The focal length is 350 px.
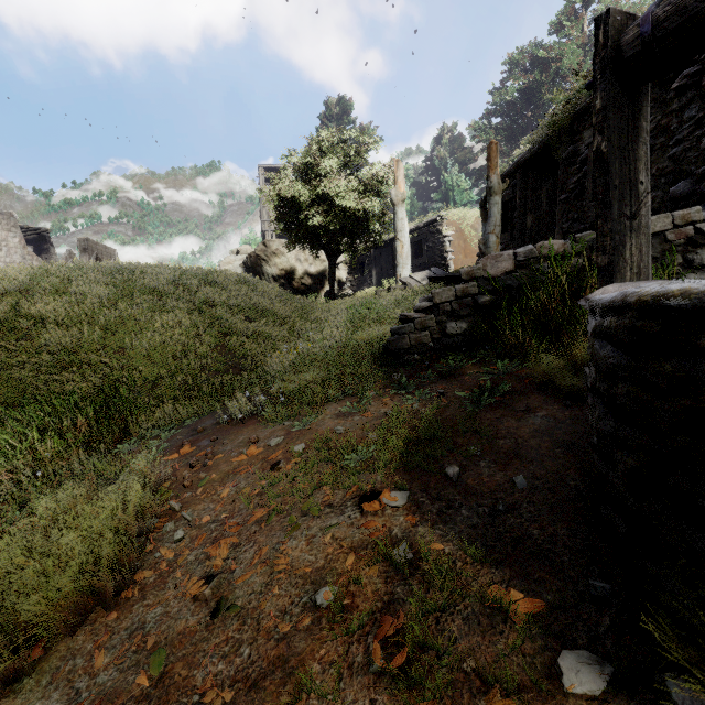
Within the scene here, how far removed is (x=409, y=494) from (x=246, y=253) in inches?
1109

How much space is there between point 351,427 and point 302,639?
145 cm

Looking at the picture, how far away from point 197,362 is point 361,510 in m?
4.09

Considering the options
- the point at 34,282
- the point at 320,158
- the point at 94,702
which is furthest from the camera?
the point at 320,158

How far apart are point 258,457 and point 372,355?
1.89 metres

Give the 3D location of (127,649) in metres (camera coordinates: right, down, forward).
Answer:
(-0.84, 1.11, 1.32)

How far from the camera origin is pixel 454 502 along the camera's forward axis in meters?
1.57

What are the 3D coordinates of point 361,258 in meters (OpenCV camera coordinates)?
(0.60, -5.99, 22.42)

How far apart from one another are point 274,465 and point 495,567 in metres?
1.51

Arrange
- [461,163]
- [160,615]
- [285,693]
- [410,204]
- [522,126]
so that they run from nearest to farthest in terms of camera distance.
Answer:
[285,693] → [160,615] → [522,126] → [410,204] → [461,163]

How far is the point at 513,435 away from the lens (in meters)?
1.94

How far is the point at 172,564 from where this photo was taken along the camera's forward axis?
66.7 inches

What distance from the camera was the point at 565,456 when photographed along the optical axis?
1.67 metres

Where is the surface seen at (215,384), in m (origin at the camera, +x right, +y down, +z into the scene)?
(-1.85, 0.44, 4.76)

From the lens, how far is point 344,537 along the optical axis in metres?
1.56

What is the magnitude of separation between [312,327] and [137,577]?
6.38 meters

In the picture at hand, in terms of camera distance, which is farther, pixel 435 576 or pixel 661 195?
pixel 661 195

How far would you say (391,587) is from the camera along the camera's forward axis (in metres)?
1.26

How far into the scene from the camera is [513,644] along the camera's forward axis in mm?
970

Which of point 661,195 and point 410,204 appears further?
point 410,204

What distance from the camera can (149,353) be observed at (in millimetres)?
4930

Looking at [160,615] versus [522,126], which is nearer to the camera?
[160,615]

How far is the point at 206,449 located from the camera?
2854 millimetres
